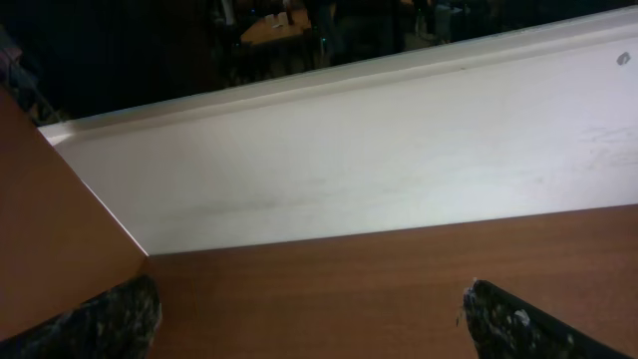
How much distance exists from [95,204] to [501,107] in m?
0.89

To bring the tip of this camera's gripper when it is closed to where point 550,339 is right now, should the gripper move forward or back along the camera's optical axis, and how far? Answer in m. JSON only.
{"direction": "back", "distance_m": 0.030}

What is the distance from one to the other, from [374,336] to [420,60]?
0.49 meters

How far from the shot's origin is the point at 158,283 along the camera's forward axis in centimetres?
79.6

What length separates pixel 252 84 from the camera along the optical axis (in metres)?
0.62

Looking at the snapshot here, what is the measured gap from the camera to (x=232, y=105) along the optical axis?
1.990 feet

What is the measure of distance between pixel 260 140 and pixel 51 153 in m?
0.44

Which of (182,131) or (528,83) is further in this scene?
(182,131)

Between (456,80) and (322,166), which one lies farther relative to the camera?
(322,166)

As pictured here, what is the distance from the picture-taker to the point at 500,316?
0.08m

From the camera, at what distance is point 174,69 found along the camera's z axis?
0.68 m

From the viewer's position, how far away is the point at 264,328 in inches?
25.29

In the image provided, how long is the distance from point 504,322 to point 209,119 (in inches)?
24.25

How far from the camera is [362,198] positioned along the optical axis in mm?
718

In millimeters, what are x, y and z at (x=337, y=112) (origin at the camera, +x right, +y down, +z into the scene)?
(32, -125, 594)

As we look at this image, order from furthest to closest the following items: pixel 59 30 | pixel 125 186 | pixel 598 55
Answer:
pixel 125 186
pixel 59 30
pixel 598 55

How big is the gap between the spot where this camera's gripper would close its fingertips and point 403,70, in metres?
0.52

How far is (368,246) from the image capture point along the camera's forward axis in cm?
74.6

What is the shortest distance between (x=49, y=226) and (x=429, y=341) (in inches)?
29.86

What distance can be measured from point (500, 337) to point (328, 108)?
0.54 m

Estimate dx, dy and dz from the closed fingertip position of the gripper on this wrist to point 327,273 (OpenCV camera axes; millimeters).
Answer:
(17, 172, 618)

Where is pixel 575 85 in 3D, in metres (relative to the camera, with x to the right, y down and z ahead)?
(0.426, -0.159, 0.534)

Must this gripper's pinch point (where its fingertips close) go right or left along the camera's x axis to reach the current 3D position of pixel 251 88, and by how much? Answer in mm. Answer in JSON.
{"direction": "left", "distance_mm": 128}

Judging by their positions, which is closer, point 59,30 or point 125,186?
point 59,30

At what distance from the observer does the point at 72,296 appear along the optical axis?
0.67 m

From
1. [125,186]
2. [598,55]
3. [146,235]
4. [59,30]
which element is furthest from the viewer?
[146,235]

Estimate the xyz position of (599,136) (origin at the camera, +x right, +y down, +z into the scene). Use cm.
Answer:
(51.4, -8.1, 58.9)
